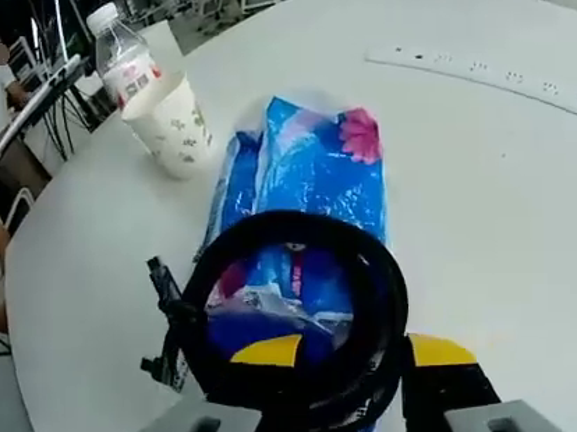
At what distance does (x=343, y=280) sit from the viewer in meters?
0.124

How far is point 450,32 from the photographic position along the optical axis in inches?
12.15

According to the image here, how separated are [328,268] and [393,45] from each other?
12.60 inches

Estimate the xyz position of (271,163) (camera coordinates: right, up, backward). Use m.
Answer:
(-0.010, 0.030, -0.169)

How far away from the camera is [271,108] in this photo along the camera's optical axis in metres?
0.177

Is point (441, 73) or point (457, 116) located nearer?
point (457, 116)

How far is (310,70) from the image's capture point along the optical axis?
0.320 meters

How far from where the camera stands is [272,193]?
16.3cm

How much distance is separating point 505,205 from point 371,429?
0.149 meters

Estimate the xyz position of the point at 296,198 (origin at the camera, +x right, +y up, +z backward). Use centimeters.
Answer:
(0.4, 1.0, -16.1)

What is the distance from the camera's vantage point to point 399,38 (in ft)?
1.056

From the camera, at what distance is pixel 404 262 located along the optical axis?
150 millimetres

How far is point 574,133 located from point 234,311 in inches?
11.31

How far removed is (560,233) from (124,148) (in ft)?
1.533

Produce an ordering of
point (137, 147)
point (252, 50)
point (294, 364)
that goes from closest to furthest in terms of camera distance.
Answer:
point (294, 364), point (137, 147), point (252, 50)

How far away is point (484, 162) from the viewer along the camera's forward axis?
16.9cm

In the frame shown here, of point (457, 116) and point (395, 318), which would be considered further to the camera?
point (457, 116)

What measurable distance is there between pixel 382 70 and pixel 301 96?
0.307ft

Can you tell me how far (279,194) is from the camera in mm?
162

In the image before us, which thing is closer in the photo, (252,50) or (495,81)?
(495,81)

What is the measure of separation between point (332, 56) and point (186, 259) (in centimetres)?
29.1

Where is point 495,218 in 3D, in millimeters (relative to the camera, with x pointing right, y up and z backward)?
(122, -2, -144)

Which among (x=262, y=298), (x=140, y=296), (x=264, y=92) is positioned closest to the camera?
(x=262, y=298)
